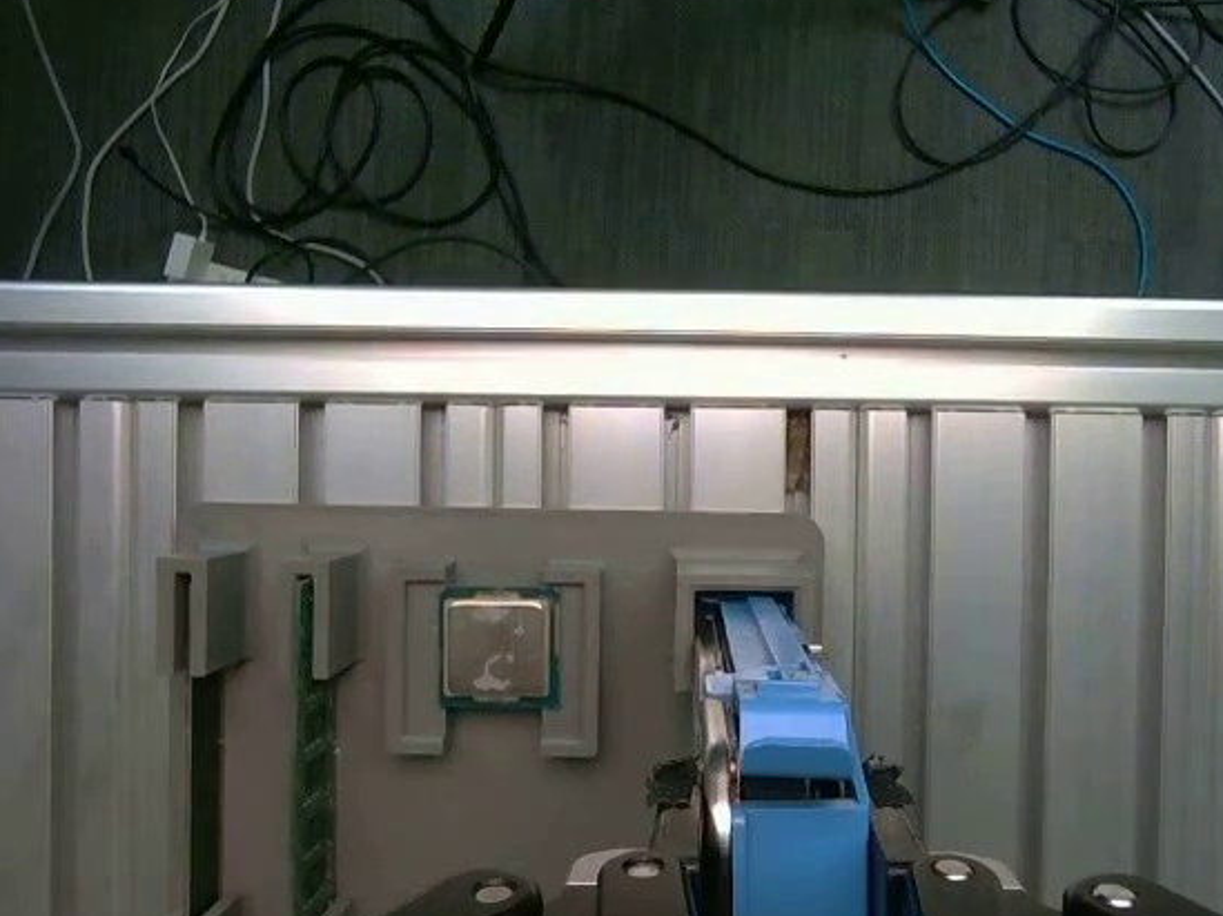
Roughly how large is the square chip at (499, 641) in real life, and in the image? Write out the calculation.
Real span ≈ 3.5 cm
Edges: (499, 591), (499, 705)
Span in the image = 705 − 591 = 114 px
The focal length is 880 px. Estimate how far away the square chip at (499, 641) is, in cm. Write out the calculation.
Distance from the camera = focal length × real span ÷ span in the image = 880 × 3.5 ÷ 114 = 27.0 cm
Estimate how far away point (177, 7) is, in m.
1.119
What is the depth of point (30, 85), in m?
1.119
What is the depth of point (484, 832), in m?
0.279
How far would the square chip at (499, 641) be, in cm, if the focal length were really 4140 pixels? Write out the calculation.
Distance from the camera = focal length × real span ÷ span in the image = 4140 × 3.5 ÷ 114 = 127.1 cm
